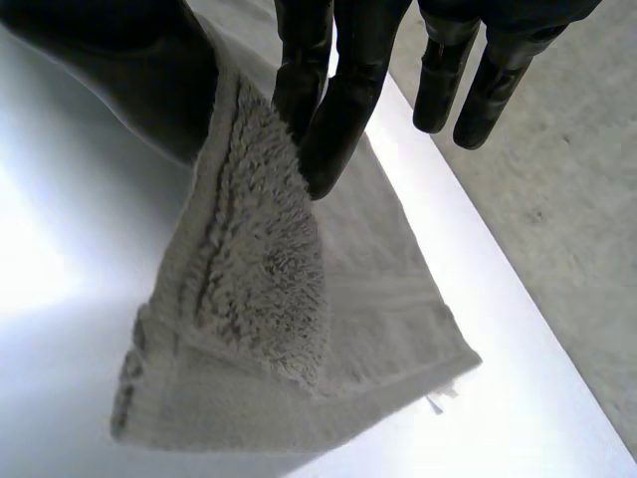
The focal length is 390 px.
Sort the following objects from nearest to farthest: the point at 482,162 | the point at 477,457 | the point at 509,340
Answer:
the point at 477,457 → the point at 509,340 → the point at 482,162

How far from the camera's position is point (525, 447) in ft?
1.262

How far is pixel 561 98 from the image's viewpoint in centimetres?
58.1

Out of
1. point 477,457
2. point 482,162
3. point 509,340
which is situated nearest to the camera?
point 477,457

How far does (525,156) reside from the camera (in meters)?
0.617

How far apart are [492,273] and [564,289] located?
0.388 ft

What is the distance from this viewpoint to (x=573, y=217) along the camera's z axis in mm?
573

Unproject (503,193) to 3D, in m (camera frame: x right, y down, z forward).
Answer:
(0.309, -0.069, 0.643)

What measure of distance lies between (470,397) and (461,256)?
0.689ft

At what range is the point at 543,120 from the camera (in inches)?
23.52

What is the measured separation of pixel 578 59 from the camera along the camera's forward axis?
0.565 m

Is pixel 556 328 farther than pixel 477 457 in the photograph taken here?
Yes

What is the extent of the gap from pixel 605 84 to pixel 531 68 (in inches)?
4.15

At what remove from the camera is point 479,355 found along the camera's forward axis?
43.1 centimetres

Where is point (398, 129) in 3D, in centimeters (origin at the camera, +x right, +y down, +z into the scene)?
(13.9, -17.5, 65.0)

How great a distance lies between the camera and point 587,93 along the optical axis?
21.97 inches

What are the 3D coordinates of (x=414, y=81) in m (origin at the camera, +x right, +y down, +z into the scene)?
(0.191, -0.296, 0.748)

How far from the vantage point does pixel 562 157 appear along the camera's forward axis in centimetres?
58.1

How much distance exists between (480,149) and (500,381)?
15.59 inches

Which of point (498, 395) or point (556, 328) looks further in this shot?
point (556, 328)

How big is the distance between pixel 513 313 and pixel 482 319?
91 millimetres

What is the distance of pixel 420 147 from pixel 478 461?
47.7cm
